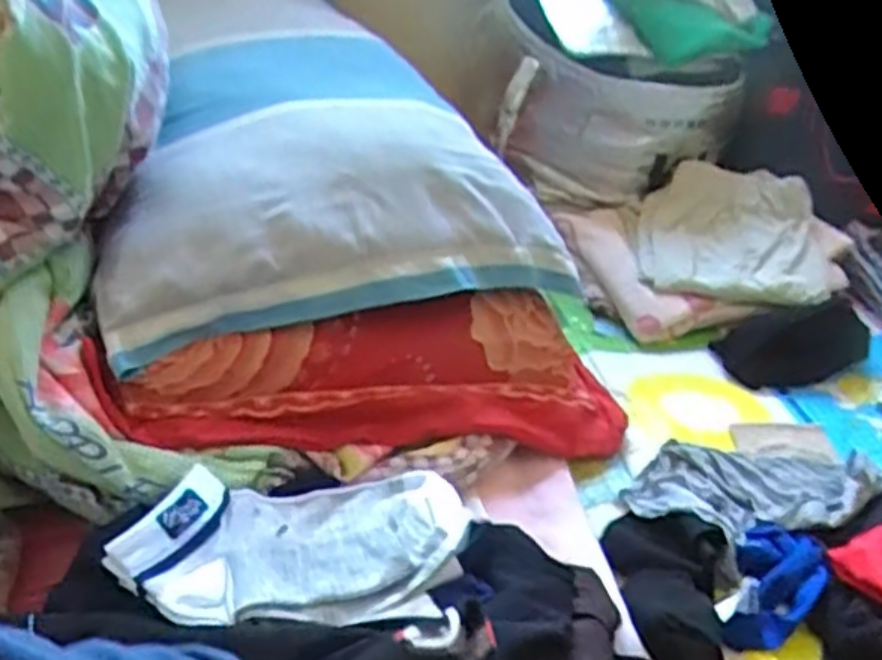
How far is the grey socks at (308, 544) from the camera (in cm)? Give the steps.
Edge pixels: (108, 542), (457, 551)
Actual span ~ 20.8 cm
Apparent span = sqrt((457 - 108)**2 + (551 - 542)**2) = 349 px
Focal length ~ 880 px
Distance from the camera = focal length * actual span / apparent span = 880 * 20.8 / 349 = 52.4 cm
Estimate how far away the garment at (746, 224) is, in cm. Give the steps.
Edge pixels: (636, 220), (833, 249)
Actual span ~ 22.5 cm
Apparent span = sqrt((833 - 636)**2 + (249 - 220)**2) = 199 px
Distance from the camera = focal length * actual span / apparent span = 880 * 22.5 / 199 = 99.5 cm
